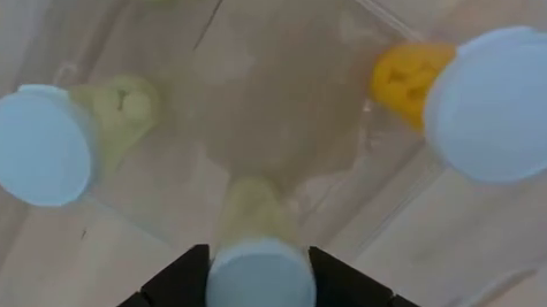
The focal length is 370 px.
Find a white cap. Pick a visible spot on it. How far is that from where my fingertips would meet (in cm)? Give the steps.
Where the fingertips would meet: at (261, 267), depth ≈ 11.0 cm
White cap: at (509, 100), depth ≈ 5.9 cm
Ahead = object depth - fingertip depth = 5.9 - 11.0 = -5.1 cm
Right of the fingertips ≈ 3.5 cm
Down from the fingertips ≈ -3.5 cm
Straight-line distance = √(ahead² + right² + down²) = √((-5.1)² + 3.5² + (-3.5)²) = 7.1 cm
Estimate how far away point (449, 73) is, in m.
0.061
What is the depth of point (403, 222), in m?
0.140
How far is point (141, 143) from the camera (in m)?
0.138
